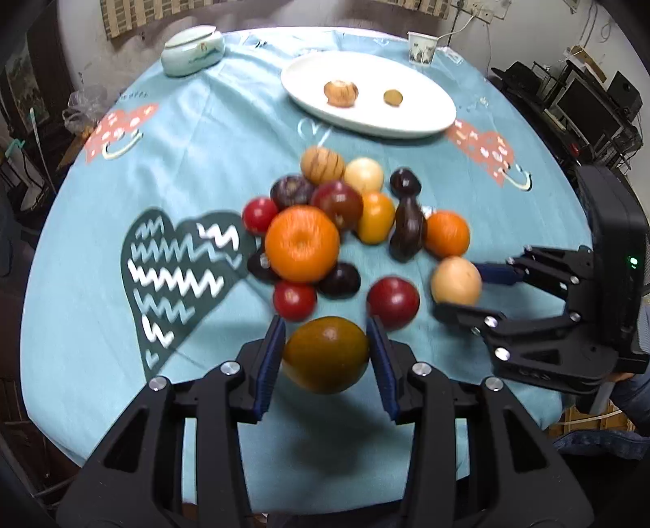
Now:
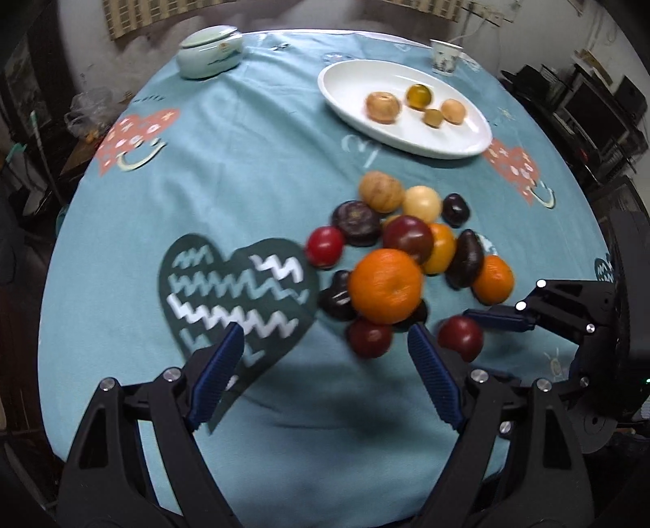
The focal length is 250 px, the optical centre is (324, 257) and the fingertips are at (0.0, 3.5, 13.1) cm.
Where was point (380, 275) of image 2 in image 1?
[287, 230]
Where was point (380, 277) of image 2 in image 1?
[287, 232]
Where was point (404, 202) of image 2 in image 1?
[345, 174]
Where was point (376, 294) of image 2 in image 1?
[282, 248]
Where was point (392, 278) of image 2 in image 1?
[296, 232]
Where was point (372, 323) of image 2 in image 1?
[288, 282]
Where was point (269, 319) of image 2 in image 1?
[201, 278]
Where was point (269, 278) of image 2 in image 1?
[207, 243]
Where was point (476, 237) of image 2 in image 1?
[417, 205]
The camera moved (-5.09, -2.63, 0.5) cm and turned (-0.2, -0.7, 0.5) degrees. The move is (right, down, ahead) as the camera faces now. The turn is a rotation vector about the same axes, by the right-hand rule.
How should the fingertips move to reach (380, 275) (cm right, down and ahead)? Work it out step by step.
Same point in image 1: (287, 230)
Lens distortion: small
With the camera's turn undone = (287, 230) rotated by (0.2, 0.7, -0.5) degrees = (290, 229)
Shift in x = 290 - 380 = -90 px
Pixels from centre = 290 - 324 = -34 px
Depth = (focal length * move right - pixels from centre * move ahead) / shift = (250 * (-5.09) - (-34) * 0.5) / (-90) = (-1272.5 - (-17)) / (-90) = -1255.5 / (-90) = 13.9 cm
Right of the camera = (x - centre x) * depth / focal length = (380 - 324) * 13.9 / 250 = 3.1 cm
Down from the camera = (y - centre y) * depth / focal length = (275 - 257) * 13.9 / 250 = 1.0 cm
From the fingertips = (right, down, depth) - fingertips = (3.1, 1.0, 13.9) - (0.0, 3.5, 13.1) = (3.1, -2.5, 0.8) cm
Between the fingers? no
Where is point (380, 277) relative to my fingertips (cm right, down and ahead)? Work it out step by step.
Same point in image 1: (287, 232)
Lens distortion: small
With the camera's turn undone = (287, 232) rotated by (0.2, 0.7, -0.5) degrees = (290, 231)
Shift in x = 290 - 380 = -90 px
Pixels from centre = 290 - 324 = -34 px
Depth = (focal length * move right - pixels from centre * move ahead) / shift = (250 * (-5.09) - (-34) * 0.5) / (-90) = (-1272.5 - (-17)) / (-90) = -1255.5 / (-90) = 13.9 cm
Right of the camera = (x - centre x) * depth / focal length = (380 - 324) * 13.9 / 250 = 3.1 cm
Down from the camera = (y - centre y) * depth / focal length = (277 - 257) * 13.9 / 250 = 1.1 cm
From the fingertips = (right, down, depth) - fingertips = (3.1, 1.1, 13.9) - (0.0, 3.5, 13.1) = (3.1, -2.4, 0.8) cm
Between the fingers? no
